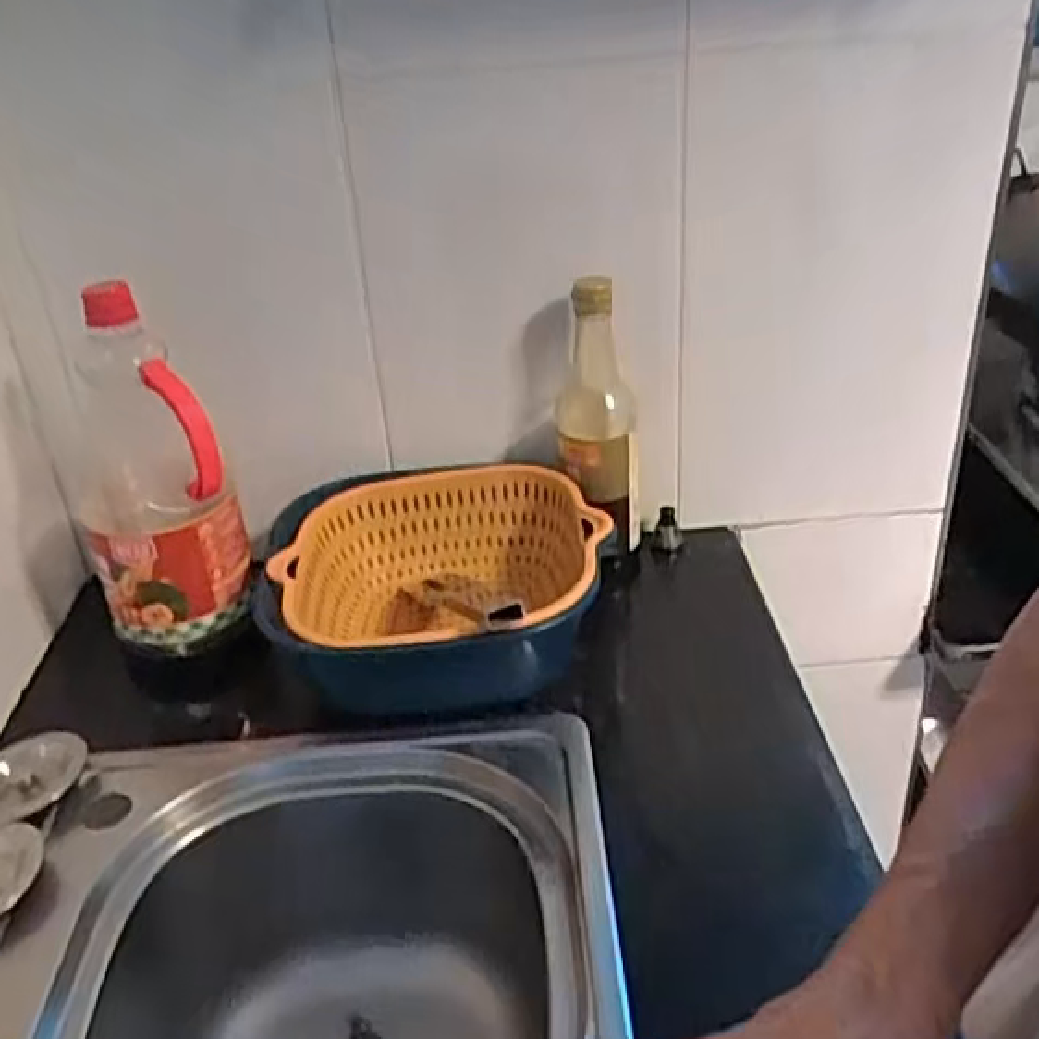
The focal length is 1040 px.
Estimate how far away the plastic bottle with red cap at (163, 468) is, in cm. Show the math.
Edge pixels: (84, 287), (206, 641)
True size ≈ 29.1 cm
Size in the image = √((206 − 84)² + (641 − 287)²) = 374 px
Distance from the camera = focal length × true size ÷ size in the image = 1040 × 29.1 ÷ 374 = 80.9 cm
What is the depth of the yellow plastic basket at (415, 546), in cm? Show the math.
Edge pixels: (266, 576), (612, 522)
True size ≈ 27.2 cm
Size in the image = √((612 − 266)² + (576 − 522)²) = 350 px
Distance from the camera = focal length × true size ÷ size in the image = 1040 × 27.2 ÷ 350 = 80.8 cm
